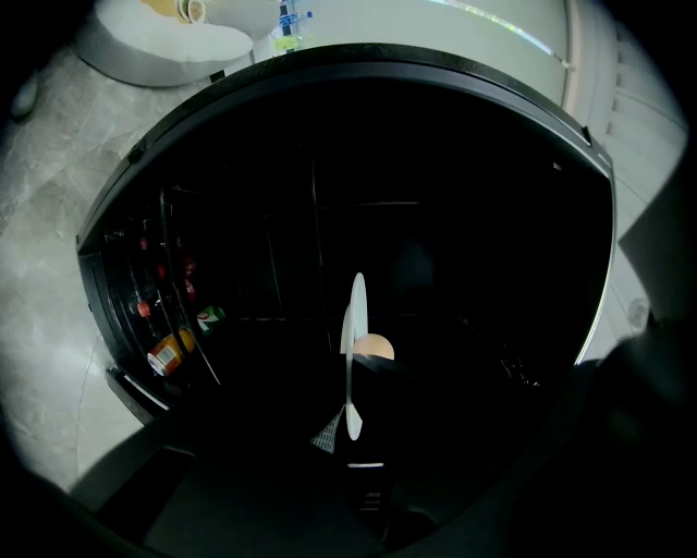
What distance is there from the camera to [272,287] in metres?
0.404

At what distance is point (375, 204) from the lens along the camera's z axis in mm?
340

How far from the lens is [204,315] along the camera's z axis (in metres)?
0.340

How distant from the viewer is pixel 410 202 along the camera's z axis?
13.14 inches
